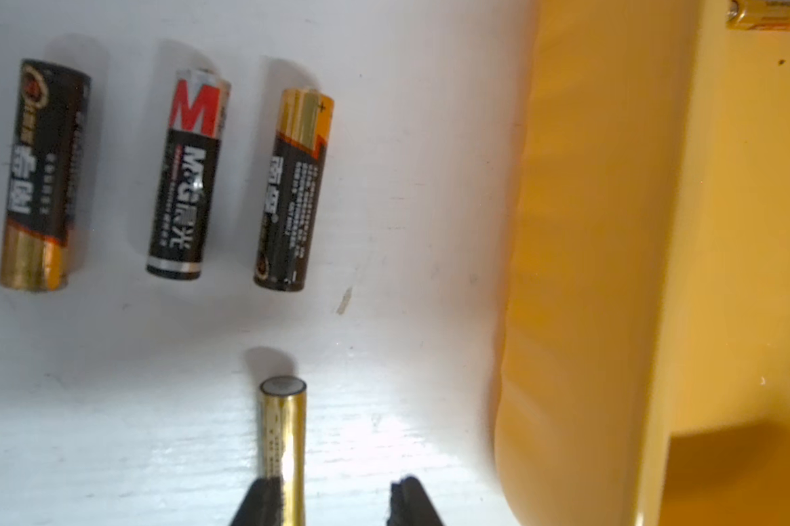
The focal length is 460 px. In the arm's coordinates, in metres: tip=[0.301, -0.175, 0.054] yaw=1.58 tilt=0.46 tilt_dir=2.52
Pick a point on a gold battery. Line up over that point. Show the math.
Gold battery: at (283, 459)
Where the gripper would land: (308, 425)
Error right in the image ≈ -0.007 m
Error up in the image ≈ -0.008 m
Image right, in the arm's axes = (cos(yaw), sin(yaw)) = (cos(1.58), sin(1.58)) = (-0.009, 1.000)
Image up, in the arm's axes = (-sin(yaw), cos(yaw)) = (-1.000, -0.009)
Move = error right · image right + error up · image up = -0.007 · (-0.009, 1.000) + (-0.008) · (-1.000, -0.009) = (0.008, -0.007) m
Target = tip + move = (0.301, -0.175) + (0.008, -0.007) = (0.309, -0.182) m
Distance to move = √(0.008² + (-0.007)²) = 0.011 m
Lined up before moving (within 0.02 m)? 0.011 < 0.02, so yes
